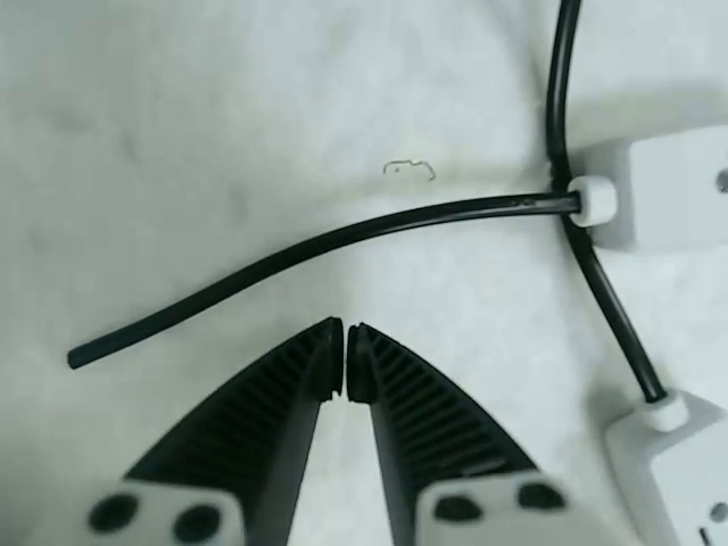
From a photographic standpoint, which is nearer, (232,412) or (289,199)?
(232,412)

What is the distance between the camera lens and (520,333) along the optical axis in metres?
0.142

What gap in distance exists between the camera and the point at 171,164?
0.417 feet

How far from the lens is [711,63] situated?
13.8 cm

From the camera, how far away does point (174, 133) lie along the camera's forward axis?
4.98 inches

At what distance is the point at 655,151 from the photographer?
0.389 ft

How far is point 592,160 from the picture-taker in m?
0.130

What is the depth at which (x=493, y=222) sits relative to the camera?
13.7 cm

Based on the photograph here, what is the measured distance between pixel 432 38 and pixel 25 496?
6.19 inches

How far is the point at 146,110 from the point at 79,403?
0.248 ft

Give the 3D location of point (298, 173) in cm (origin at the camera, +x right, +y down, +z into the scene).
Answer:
(-1.5, -2.3, 13.0)

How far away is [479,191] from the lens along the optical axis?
5.33 inches

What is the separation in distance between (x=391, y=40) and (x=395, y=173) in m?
0.032

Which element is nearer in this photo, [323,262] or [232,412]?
[232,412]

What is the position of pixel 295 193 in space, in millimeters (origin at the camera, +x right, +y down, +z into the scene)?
(-16, -18, 131)

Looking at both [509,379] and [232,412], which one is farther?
[509,379]

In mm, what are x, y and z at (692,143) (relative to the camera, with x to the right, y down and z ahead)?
(77, -28, 119)

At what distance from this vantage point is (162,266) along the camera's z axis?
0.426 ft

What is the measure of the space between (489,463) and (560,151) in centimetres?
8.2

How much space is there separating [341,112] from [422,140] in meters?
0.022
